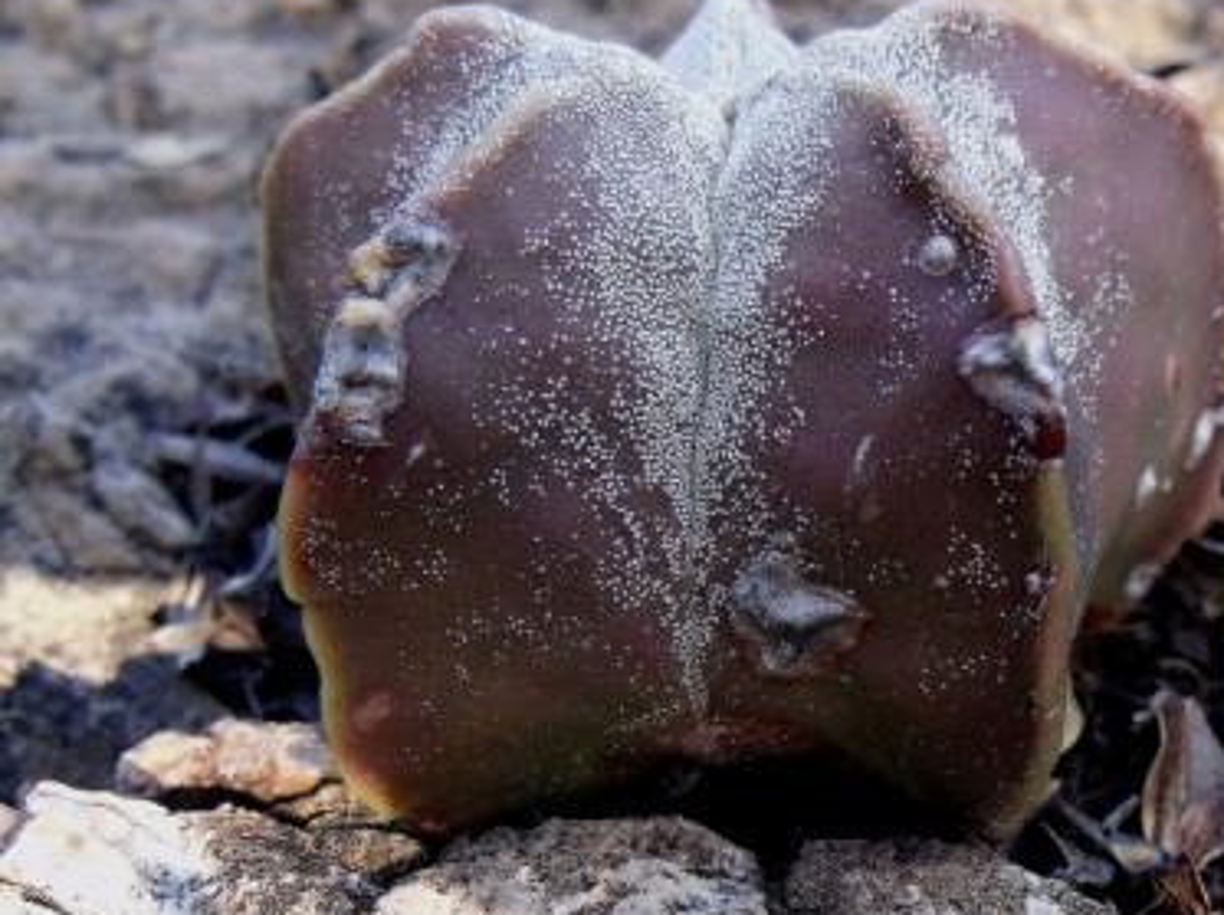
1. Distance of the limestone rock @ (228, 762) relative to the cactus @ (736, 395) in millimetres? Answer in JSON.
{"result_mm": 49}
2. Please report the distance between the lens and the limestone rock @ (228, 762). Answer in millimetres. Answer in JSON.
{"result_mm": 188}
